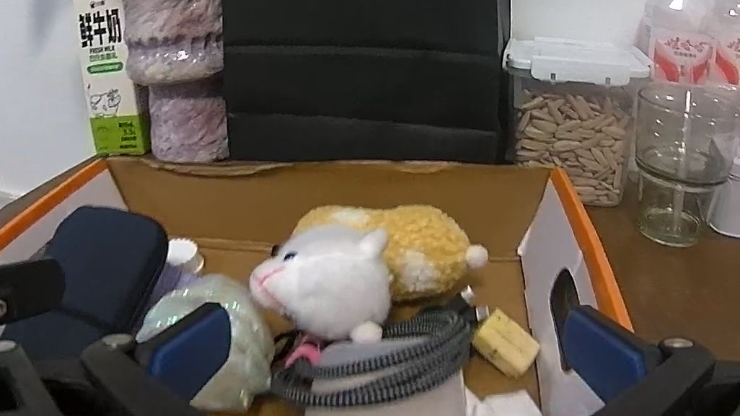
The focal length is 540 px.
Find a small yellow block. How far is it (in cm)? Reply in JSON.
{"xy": [506, 339], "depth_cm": 25.6}
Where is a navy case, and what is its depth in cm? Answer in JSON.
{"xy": [102, 267], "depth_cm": 24.0}
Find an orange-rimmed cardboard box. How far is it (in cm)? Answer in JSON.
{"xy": [604, 267], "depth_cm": 22.1}
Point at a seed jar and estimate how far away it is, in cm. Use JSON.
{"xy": [571, 117], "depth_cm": 40.6}
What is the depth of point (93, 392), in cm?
7.3
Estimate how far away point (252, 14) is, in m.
0.45
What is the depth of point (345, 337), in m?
0.23
